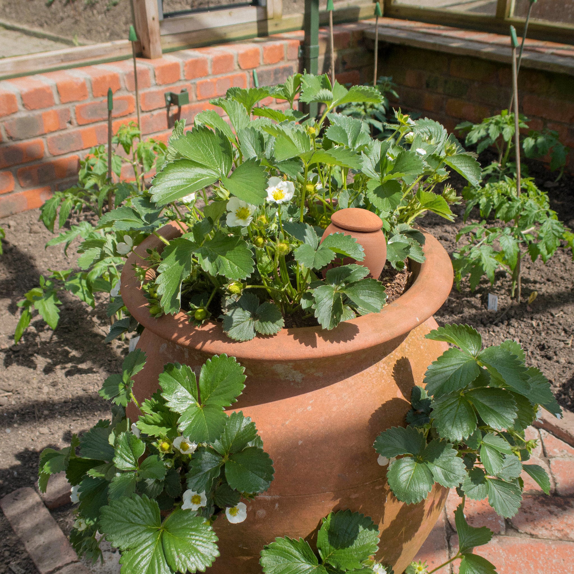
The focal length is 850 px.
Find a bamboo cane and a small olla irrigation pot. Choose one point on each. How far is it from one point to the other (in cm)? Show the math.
Bamboo cane: pixel (517, 143), depth: about 198.9 cm
Small olla irrigation pot: pixel (363, 236), depth: about 112.6 cm
Difference in the image plane: about 51.7 cm
Depth difference = 198.9 - 112.6 = 86.3 cm
Total distance = sqrt(difference in the image plane^2 + depth difference^2) = sqrt(51.7^2 + 86.3^2) = 100.6 cm
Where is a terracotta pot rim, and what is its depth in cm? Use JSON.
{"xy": [300, 337], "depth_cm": 108.9}
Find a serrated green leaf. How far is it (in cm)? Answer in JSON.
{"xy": [174, 272], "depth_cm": 103.3}
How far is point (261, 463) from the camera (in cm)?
104.5
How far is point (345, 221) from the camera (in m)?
1.132
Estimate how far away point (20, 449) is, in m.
1.670
